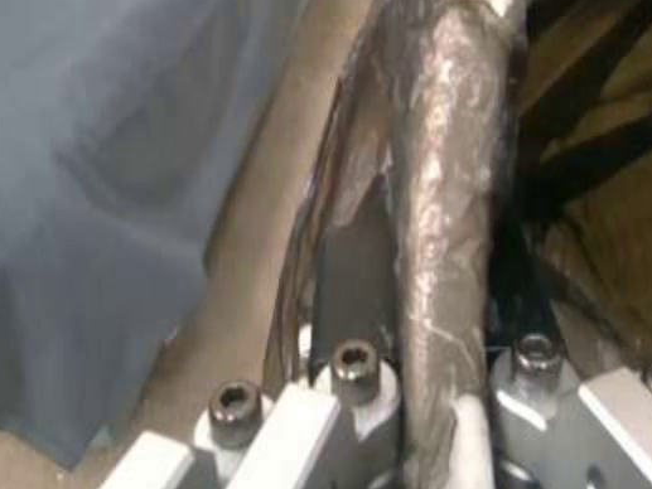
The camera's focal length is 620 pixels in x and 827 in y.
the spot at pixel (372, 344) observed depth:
10 cm
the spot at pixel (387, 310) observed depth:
11 cm
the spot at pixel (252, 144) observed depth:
92 cm
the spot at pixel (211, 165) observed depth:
66 cm
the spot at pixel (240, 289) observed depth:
77 cm
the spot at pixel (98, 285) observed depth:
49 cm
